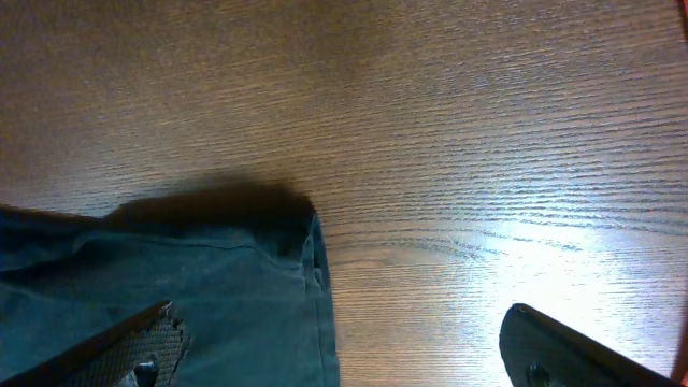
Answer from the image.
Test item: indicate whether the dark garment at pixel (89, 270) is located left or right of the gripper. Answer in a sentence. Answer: Compared with the jaws, the dark garment is off to the left.
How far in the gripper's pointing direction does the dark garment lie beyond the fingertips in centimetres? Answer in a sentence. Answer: Along the gripper's pointing direction, the dark garment lies ahead of the fingertips by 11.1 centimeters.
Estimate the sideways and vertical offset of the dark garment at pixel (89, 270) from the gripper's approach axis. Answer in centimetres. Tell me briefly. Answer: Go 16.4 centimeters to the left and 6.9 centimeters down.
